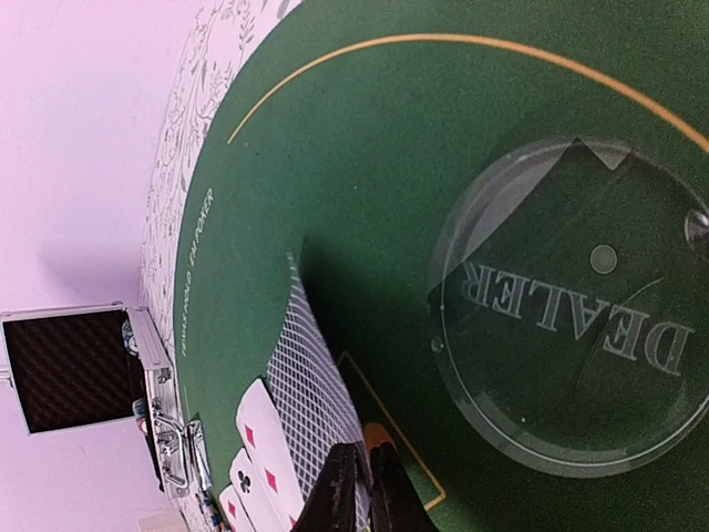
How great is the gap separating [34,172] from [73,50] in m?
0.17

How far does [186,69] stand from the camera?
319 mm

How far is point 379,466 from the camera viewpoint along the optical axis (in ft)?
0.25

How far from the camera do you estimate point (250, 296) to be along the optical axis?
17.5 cm

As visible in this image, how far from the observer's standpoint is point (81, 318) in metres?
0.46

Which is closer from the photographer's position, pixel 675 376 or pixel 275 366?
pixel 675 376

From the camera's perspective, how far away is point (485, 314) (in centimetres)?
7.2

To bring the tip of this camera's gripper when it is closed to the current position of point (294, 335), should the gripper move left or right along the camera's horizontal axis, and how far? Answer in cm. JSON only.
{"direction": "left", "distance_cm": 2.3}

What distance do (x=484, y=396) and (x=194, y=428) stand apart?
314 millimetres

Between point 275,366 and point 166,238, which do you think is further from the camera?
point 166,238

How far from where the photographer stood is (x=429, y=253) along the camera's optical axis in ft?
0.29

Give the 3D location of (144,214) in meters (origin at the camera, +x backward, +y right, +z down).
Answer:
(-0.504, -0.319, -0.074)

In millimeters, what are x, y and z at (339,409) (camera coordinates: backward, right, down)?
(-106, -5, 43)

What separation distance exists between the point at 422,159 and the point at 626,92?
51 millimetres

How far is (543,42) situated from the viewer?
0.204 feet

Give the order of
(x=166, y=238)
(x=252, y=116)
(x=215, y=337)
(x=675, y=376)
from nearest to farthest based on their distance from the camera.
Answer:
(x=675, y=376) < (x=252, y=116) < (x=215, y=337) < (x=166, y=238)

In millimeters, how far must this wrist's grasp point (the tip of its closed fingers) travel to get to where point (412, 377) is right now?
26

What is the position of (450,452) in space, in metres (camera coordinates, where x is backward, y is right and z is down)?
(-0.084, 0.023, 0.047)

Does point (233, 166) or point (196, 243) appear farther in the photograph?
point (196, 243)

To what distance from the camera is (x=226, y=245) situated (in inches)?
7.95

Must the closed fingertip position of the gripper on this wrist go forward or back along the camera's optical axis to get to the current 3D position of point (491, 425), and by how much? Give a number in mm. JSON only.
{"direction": "back", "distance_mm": 22}

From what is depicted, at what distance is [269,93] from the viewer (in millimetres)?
158

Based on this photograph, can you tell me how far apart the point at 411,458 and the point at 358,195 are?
0.08 metres

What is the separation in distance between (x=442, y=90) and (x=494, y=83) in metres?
0.01

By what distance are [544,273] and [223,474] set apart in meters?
0.28

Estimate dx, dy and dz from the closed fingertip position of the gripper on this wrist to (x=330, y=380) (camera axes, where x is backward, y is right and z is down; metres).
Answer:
(-0.016, -0.009, -0.017)

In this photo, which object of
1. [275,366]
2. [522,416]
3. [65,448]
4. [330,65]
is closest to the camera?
[522,416]
